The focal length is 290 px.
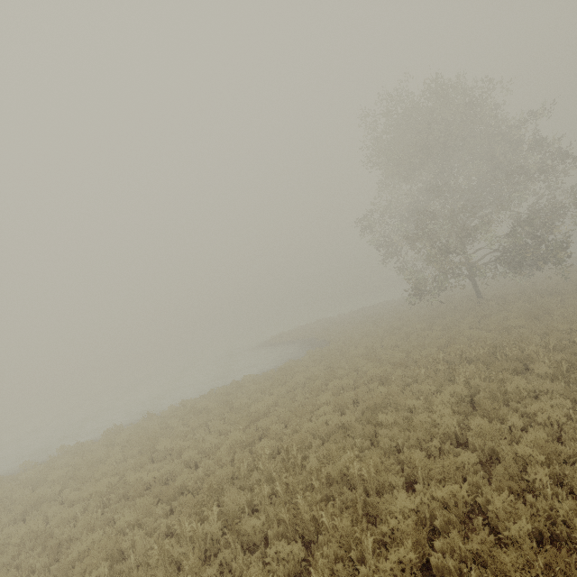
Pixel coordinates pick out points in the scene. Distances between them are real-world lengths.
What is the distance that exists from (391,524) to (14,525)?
37.8ft

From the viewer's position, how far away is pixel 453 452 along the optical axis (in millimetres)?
6789

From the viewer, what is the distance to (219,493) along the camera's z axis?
7621mm

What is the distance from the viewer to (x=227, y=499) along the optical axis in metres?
7.18

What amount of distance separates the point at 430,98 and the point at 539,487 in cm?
2222

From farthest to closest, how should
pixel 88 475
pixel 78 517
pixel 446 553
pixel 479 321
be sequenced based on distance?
pixel 479 321, pixel 88 475, pixel 78 517, pixel 446 553

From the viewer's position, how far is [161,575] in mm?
5320

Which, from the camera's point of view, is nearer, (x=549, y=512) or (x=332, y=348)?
(x=549, y=512)

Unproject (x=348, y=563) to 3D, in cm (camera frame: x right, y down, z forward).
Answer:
(103, 474, 496)

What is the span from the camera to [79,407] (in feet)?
90.5

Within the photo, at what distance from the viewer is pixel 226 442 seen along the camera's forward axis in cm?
991

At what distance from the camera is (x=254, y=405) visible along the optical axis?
1395cm

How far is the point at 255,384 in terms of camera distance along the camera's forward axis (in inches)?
666

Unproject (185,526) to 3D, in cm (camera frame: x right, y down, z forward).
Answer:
(-224, 516, 627)

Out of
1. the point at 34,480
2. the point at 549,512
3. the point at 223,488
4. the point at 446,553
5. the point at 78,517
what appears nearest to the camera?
the point at 446,553

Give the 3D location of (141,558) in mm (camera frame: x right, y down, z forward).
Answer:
(-2902, 5316, 5680)

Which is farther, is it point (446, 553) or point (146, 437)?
point (146, 437)

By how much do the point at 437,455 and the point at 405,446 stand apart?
0.76 m

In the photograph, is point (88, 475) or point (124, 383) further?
point (124, 383)

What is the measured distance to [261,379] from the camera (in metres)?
18.3

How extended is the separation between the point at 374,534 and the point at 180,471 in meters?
6.83

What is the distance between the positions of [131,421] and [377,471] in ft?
55.5

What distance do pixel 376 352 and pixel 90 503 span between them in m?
14.3
